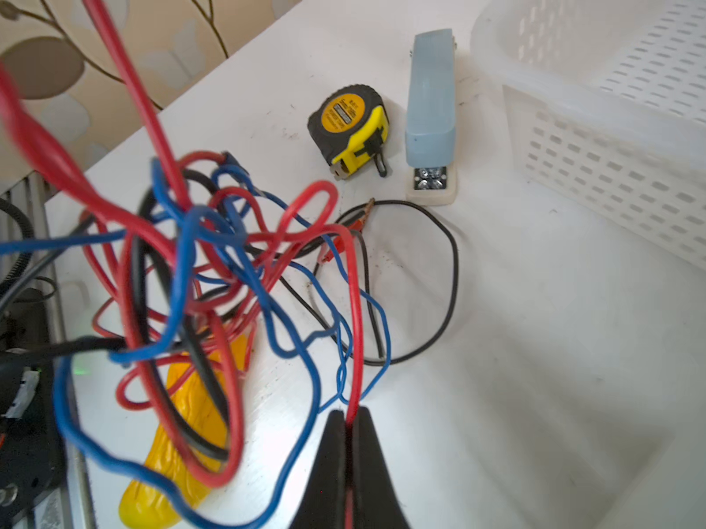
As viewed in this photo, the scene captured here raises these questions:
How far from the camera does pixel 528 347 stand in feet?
0.628

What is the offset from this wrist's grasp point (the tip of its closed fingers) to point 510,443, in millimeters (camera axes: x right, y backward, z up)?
(93, -80, -49)

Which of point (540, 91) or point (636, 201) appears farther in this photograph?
point (636, 201)

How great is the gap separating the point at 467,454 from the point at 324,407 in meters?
0.092

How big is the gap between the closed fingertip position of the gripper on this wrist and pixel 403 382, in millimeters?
115

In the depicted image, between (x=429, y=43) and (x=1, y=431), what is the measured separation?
46.1 cm

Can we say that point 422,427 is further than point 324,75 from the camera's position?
No

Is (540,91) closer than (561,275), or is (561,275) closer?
(540,91)

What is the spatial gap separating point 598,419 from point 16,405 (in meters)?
0.426

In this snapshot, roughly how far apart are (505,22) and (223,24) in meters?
0.458

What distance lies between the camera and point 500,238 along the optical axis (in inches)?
8.71

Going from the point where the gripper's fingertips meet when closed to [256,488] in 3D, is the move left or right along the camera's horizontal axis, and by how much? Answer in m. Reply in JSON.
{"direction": "left", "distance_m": 0.062}

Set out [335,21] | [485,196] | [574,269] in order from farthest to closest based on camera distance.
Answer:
[335,21], [485,196], [574,269]

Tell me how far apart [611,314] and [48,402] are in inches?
17.02

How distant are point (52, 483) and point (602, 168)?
42.6cm

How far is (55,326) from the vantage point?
29.4 cm

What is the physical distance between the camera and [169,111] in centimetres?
39.5

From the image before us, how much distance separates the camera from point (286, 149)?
31.2cm

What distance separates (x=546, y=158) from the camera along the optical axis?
0.197m

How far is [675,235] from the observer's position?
173mm

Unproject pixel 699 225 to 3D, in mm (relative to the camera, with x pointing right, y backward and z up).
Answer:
(176, -154, 19)

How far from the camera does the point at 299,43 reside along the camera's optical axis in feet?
1.250

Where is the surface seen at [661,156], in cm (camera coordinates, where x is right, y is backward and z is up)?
(11.9, -11.6, 3.9)

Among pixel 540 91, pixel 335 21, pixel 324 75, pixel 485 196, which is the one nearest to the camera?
pixel 540 91

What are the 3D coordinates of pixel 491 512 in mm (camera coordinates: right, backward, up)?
(75, -167, -127)

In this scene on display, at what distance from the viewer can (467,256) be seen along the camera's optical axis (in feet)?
0.729

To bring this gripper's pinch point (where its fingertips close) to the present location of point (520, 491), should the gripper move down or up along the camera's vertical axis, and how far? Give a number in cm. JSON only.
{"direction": "down", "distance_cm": 6.8}
